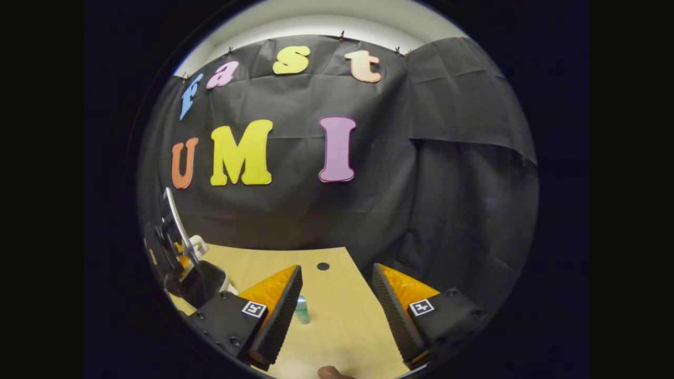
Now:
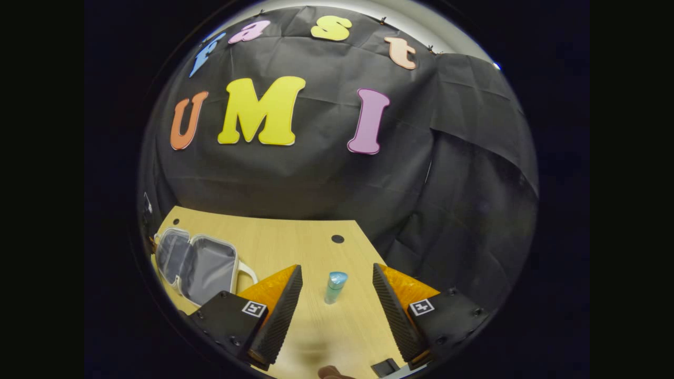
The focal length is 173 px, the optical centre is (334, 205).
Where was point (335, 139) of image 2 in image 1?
[307, 173]
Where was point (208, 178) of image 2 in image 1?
[206, 216]
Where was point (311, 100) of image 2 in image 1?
[281, 139]
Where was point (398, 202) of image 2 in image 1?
[389, 223]
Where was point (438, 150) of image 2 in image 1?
[423, 160]
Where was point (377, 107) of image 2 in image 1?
[343, 133]
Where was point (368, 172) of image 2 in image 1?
[350, 198]
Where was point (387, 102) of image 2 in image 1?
[353, 124]
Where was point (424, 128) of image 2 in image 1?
[402, 140]
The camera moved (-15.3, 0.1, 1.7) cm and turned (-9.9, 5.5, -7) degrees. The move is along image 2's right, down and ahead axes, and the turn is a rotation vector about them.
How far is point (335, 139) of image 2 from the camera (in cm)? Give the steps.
In image 1: (307, 173)
Lens distortion: too large to triangulate
Depth by eye ≈ 65.4 cm
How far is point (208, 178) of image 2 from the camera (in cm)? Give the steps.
In image 1: (206, 216)
Lens distortion: too large to triangulate
Depth by eye ≈ 59.5 cm
